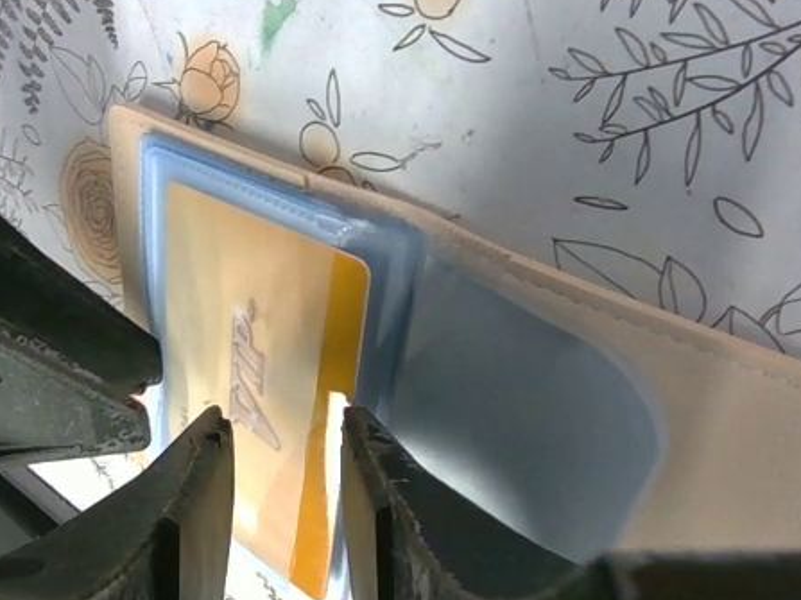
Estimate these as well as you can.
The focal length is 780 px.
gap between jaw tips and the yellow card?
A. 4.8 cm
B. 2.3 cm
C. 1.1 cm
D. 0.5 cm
B. 2.3 cm
